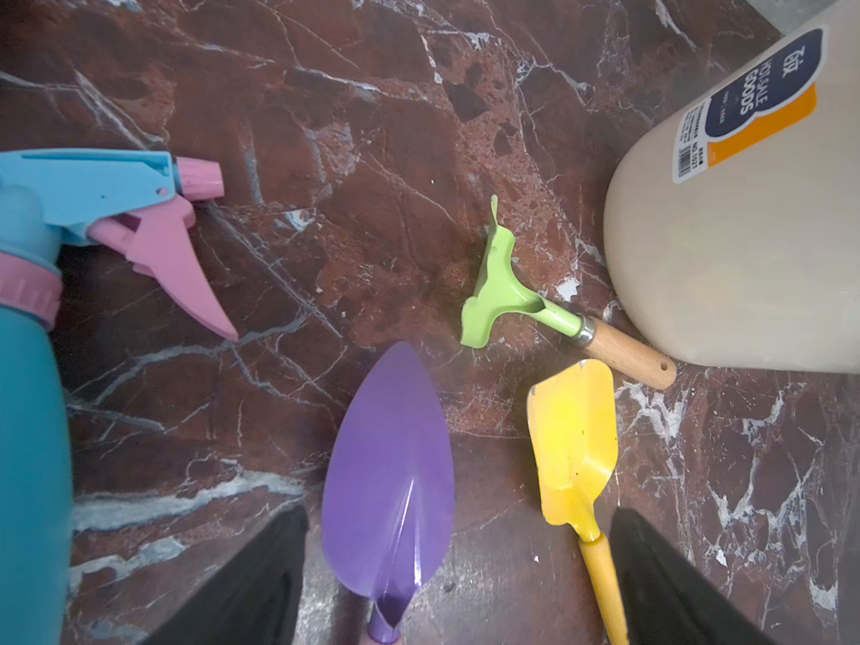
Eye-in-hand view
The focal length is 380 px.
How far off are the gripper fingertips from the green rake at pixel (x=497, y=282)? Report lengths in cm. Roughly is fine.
14
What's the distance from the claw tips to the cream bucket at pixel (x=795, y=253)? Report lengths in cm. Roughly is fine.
19
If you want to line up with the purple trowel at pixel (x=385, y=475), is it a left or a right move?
left
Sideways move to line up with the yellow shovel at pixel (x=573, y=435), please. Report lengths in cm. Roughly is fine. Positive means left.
-7
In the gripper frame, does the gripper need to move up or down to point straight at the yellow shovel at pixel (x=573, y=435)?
down
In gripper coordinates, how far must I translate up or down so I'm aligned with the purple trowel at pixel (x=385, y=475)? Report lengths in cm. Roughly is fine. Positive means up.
-4
